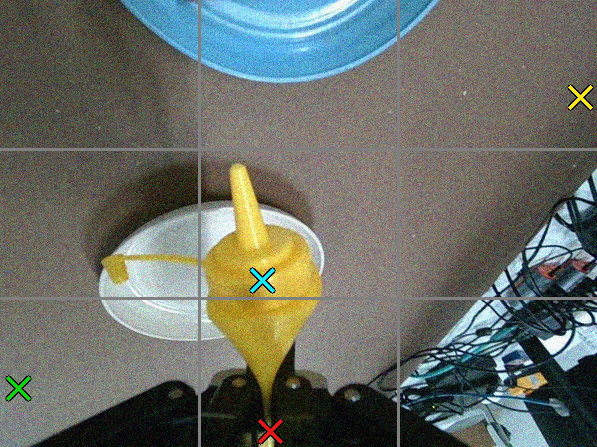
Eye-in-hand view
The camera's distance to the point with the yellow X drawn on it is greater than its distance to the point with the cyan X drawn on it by 206 mm.
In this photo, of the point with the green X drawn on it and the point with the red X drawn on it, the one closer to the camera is the point with the red X drawn on it.
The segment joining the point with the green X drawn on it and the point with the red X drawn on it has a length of 435 mm.
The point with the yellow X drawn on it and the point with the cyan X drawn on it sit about 366 mm from each other.
